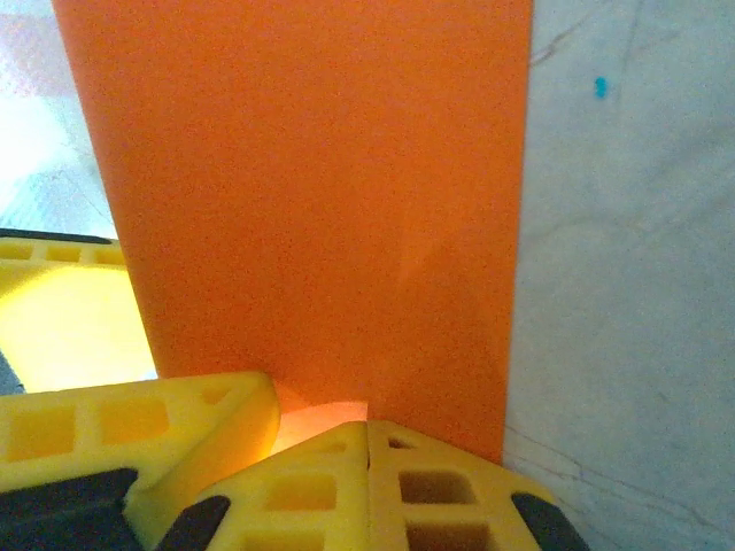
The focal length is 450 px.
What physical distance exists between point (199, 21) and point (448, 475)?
8.2 cm

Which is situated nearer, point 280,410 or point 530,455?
point 530,455

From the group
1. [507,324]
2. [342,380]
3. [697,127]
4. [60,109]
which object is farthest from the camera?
[60,109]

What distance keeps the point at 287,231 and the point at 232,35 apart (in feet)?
0.106

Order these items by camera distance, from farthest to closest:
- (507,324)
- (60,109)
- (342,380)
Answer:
(60,109) → (342,380) → (507,324)

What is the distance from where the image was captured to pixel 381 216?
7.0 cm

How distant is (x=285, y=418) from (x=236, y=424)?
0.071 ft

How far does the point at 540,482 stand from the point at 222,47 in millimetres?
83

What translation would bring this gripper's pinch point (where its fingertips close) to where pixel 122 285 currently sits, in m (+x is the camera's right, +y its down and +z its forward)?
(-0.067, -0.033, 0.029)

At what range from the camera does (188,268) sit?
9.2 cm

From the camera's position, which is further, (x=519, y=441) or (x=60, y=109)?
(x=60, y=109)

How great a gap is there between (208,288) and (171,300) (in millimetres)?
12

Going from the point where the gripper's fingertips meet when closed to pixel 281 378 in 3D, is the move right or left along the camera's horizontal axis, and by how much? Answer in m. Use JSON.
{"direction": "left", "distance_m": 0.018}

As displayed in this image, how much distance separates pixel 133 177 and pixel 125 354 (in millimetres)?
66

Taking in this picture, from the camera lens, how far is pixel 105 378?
0.431 feet

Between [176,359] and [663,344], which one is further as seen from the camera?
[176,359]

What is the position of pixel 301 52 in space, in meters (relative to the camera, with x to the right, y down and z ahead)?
(-0.009, -0.033, 0.067)

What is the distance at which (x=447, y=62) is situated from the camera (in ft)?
0.182

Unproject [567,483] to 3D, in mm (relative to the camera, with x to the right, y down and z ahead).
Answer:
(29, 29, 63)

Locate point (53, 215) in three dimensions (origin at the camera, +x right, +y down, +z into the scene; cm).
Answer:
(-17.4, -3.5, 25.2)

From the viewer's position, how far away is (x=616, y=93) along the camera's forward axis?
0.044 m

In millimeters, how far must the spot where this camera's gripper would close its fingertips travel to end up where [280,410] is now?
21

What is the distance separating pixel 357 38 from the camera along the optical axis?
62 mm

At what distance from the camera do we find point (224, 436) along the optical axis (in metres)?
0.076

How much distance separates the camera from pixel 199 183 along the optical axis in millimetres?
83

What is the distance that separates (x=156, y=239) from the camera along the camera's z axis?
9.1cm

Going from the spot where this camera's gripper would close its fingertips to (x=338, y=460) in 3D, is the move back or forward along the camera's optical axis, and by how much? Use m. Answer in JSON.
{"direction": "back", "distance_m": 0.019}
